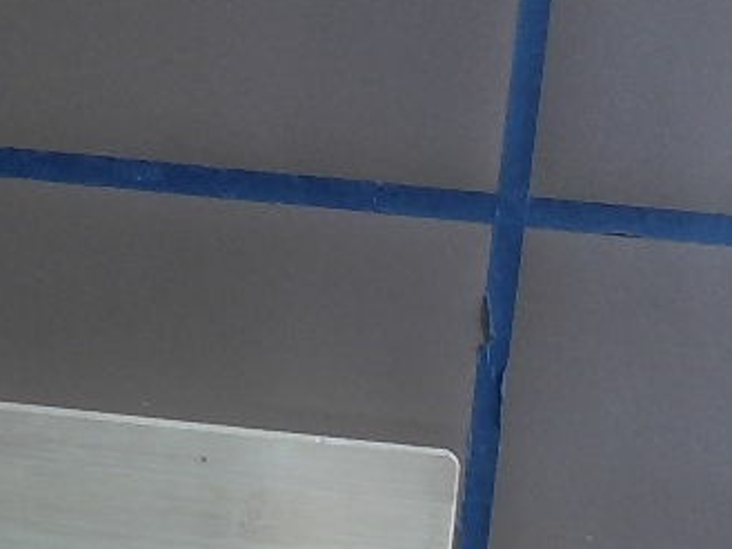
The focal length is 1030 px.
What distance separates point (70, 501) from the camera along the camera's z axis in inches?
12.54

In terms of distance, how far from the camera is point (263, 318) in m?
0.34

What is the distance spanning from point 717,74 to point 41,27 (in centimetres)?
21.9

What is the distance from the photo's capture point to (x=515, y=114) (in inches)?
13.43

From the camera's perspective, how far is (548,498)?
1.091 ft

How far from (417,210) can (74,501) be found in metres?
0.14

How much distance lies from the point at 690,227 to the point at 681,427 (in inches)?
2.55

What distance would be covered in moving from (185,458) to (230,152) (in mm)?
101

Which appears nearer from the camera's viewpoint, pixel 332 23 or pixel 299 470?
pixel 299 470

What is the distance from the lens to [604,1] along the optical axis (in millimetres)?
344

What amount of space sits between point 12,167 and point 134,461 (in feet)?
0.34

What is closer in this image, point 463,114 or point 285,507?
point 285,507

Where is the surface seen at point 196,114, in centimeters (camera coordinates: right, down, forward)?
(-5.5, -5.2, 34.0)

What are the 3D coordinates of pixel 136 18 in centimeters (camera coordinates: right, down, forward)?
(-7.5, -8.3, 34.2)

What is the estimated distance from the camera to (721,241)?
1.114 ft

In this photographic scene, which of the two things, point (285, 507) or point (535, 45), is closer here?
point (285, 507)

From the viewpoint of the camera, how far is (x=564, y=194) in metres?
0.34

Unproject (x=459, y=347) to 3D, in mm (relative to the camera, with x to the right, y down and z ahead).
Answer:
(30, 24, 335)

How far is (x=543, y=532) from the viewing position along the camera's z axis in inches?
13.06

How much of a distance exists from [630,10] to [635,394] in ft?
0.41

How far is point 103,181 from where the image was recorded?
338 millimetres
